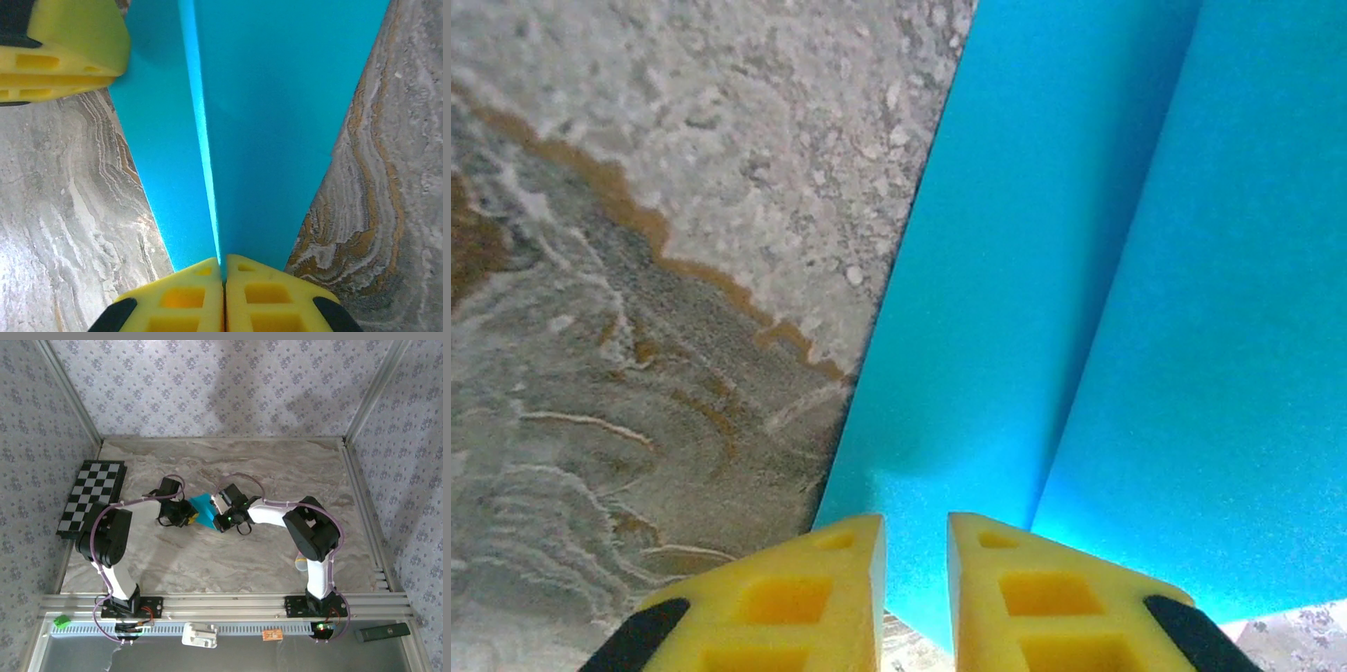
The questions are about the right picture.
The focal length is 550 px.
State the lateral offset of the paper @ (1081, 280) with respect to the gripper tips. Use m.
0.031 m right

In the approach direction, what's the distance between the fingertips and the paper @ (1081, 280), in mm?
around 28 mm

